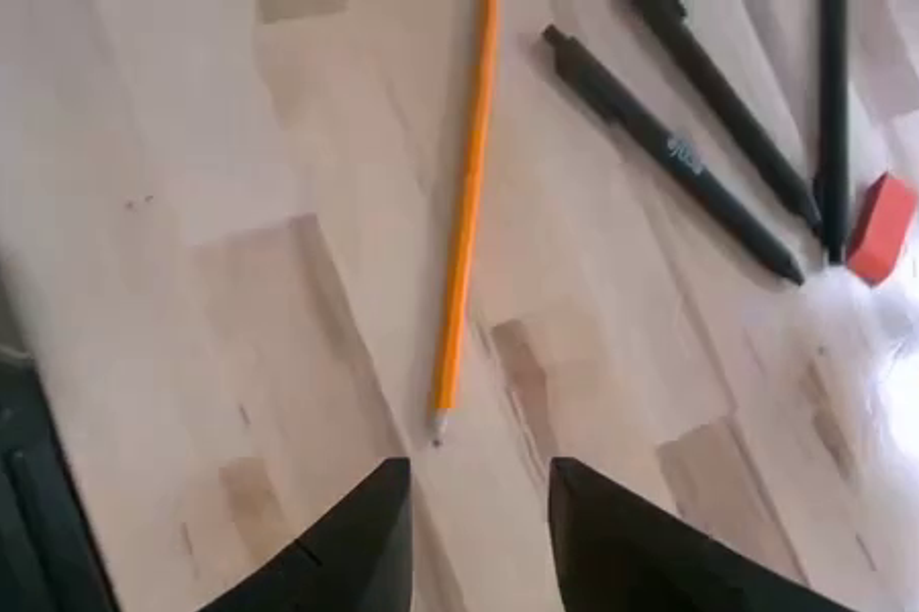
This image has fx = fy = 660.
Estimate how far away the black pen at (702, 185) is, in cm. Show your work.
Physical size ≈ 14.2 cm
Edges: (543, 35), (801, 278)
Size in pixels = √((801 - 543)² + (278 - 35)²) = 354 px
Distance from the camera = focal length × physical size / size in pixels = 660 × 14.2 / 354 = 26.5 cm
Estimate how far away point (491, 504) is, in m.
0.220
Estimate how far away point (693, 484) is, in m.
0.246
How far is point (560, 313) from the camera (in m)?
0.240
